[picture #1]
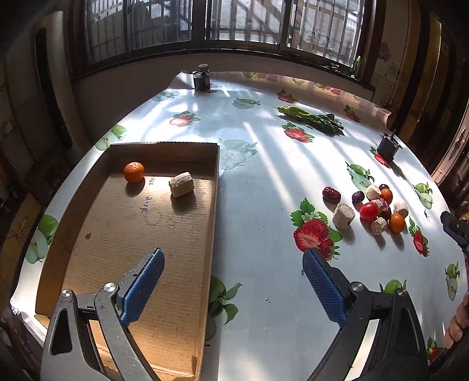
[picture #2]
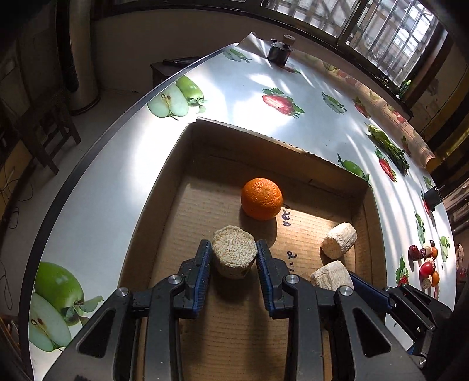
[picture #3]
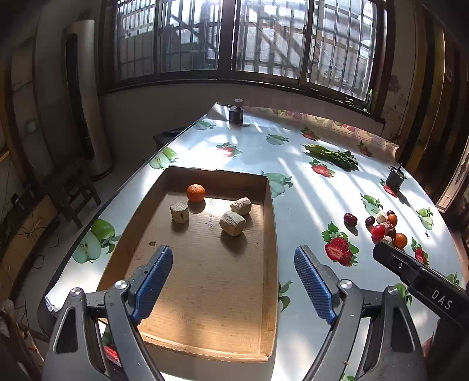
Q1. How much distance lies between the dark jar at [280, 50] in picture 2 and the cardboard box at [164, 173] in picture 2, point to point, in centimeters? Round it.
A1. ~47 cm

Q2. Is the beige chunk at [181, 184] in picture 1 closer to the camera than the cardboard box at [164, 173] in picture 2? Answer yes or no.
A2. no

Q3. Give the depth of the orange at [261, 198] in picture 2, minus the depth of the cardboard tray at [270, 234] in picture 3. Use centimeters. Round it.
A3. -12 cm

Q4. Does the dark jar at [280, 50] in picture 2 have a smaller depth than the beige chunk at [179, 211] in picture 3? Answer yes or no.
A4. no

